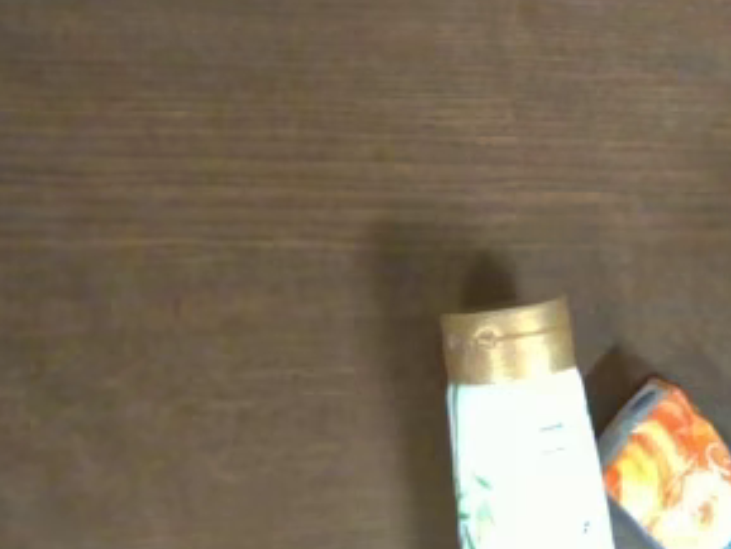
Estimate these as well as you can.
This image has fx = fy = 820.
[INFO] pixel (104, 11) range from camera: 32.6 centimetres
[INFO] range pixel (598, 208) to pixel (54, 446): 22.6 centimetres
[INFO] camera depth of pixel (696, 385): 33.2 centimetres
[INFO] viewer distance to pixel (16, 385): 32.0 centimetres
